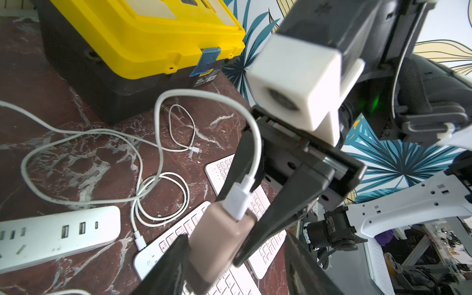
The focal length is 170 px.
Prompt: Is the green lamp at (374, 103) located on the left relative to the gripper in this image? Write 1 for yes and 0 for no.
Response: 0

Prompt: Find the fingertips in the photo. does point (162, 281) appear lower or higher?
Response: lower

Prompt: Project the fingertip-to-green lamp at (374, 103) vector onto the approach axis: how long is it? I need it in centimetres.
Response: 10.8 cm

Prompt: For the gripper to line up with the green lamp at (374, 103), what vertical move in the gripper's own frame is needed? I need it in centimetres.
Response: 4.9 cm up

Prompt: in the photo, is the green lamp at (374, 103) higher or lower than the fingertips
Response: higher

